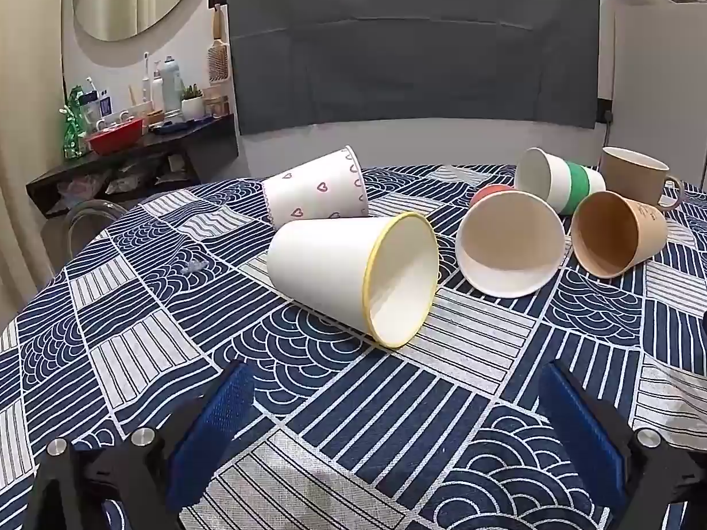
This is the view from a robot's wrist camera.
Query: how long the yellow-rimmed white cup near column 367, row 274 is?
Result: 10.4 cm
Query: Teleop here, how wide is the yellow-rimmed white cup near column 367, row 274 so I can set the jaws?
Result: 6.0 cm
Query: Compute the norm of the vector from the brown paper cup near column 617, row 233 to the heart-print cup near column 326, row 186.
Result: 27.1 cm
